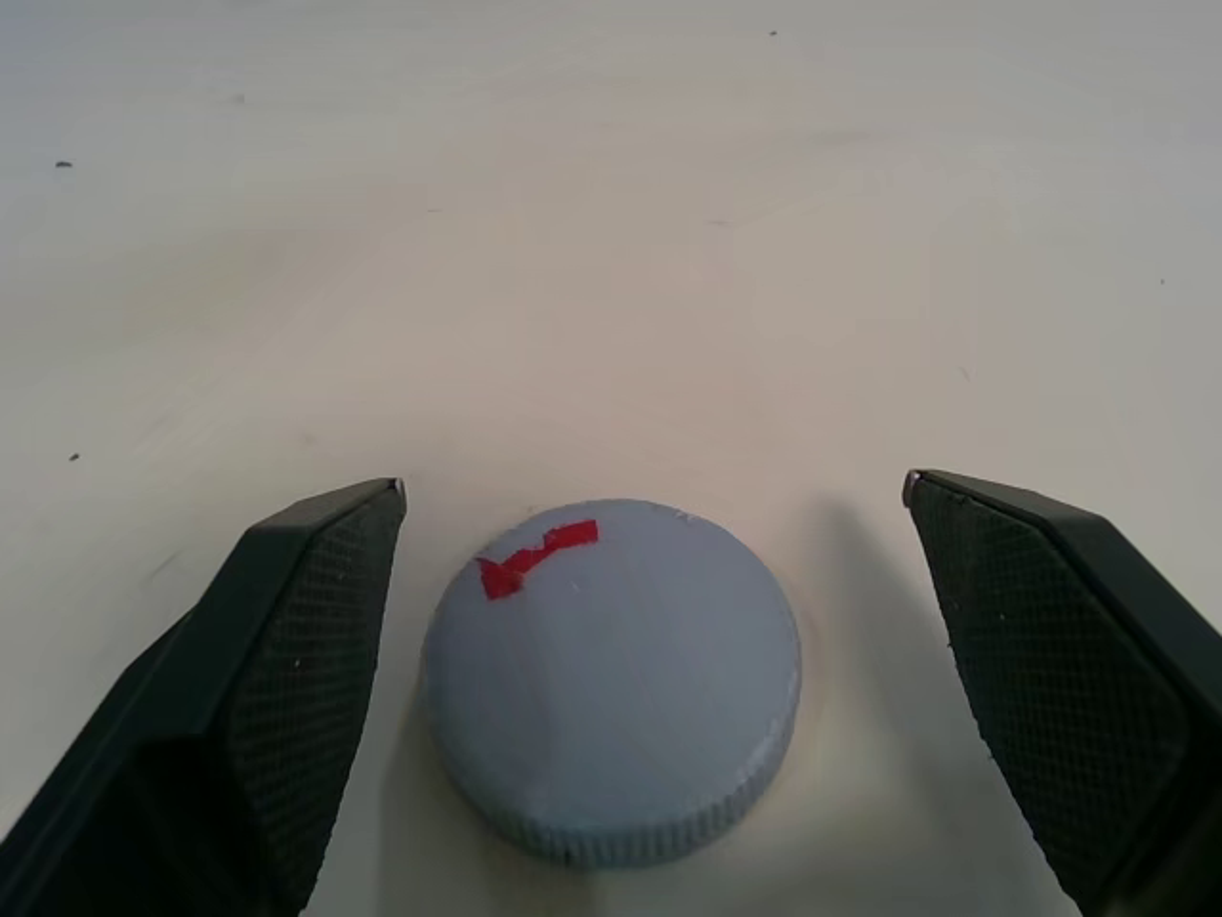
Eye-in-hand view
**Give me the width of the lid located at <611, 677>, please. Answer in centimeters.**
Around 4.3 cm.

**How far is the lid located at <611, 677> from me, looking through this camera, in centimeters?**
Around 8.2 cm.

